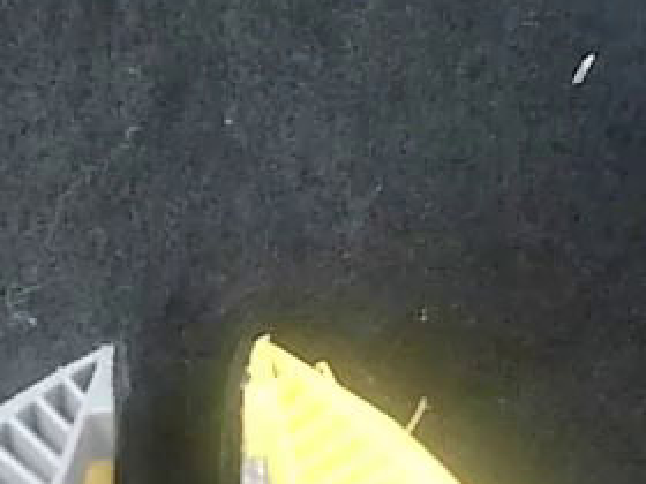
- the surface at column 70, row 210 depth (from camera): 126 mm.
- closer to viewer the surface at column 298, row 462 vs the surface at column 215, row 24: The surface at column 298, row 462.
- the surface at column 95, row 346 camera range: 126 mm.
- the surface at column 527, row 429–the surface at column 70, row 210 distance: 61 mm.
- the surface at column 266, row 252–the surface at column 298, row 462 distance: 32 mm.
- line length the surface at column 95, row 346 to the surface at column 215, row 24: 42 mm.
